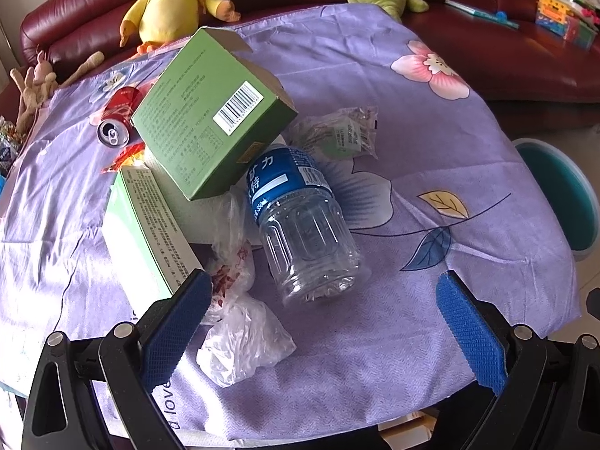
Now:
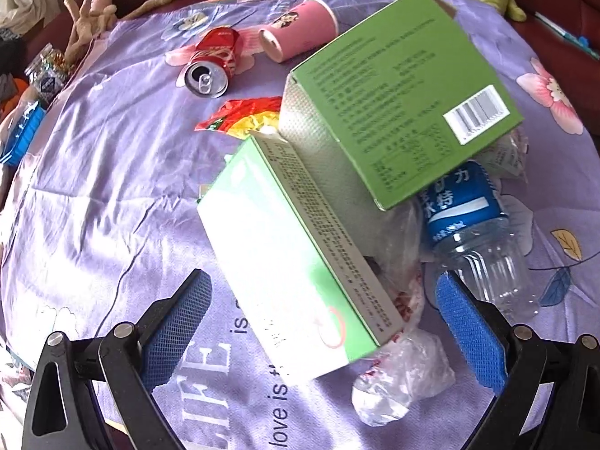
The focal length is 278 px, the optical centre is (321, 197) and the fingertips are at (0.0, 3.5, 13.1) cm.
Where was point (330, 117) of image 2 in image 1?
[150, 143]
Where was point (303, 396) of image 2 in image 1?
[179, 365]
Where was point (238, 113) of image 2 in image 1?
[126, 155]
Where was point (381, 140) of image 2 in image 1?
[177, 149]
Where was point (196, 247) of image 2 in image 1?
[105, 259]
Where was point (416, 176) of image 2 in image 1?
[202, 169]
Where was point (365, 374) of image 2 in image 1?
[206, 337]
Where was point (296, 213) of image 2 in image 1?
[135, 213]
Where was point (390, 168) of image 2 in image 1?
[185, 168]
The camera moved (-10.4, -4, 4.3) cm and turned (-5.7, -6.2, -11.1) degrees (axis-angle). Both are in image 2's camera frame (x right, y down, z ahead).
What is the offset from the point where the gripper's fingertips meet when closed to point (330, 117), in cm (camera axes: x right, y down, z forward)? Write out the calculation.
Match in image 1: (150, 143)
Lens distortion: too large to triangulate
Estimated depth ≈ 14.4 cm
Right of the camera ≈ 0.5 cm
Down from the camera ≈ -4.3 cm
From the fingertips = (right, down, depth) - fingertips = (0.5, -4.3, 14.4) - (0.0, 3.5, 13.1) = (0.5, -7.8, 1.3) cm
Between the fingers? no
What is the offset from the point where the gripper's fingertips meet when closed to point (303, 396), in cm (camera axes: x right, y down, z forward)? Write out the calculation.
Match in image 1: (179, 365)
Lens distortion: too large to triangulate
Estimated depth ≈ 15.2 cm
Right of the camera ≈ -1.2 cm
Down from the camera ≈ 13.3 cm
From the fingertips = (right, down, depth) - fingertips = (-1.2, 13.3, 15.2) - (0.0, 3.5, 13.1) = (-1.2, 9.8, 2.1) cm
Between the fingers? no
